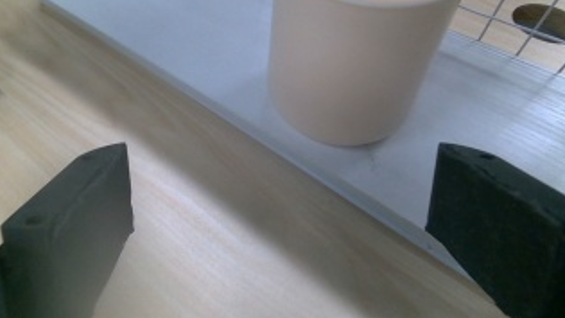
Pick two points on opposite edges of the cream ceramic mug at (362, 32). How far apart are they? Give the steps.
Physical size: about 7.3 cm
Endpoints: (273, 27), (441, 38)
Size in the image = sqrt((441 - 273)^2 + (38 - 27)^2) = 168 px
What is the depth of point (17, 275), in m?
0.06
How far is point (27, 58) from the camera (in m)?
0.29
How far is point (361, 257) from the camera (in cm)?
19.3
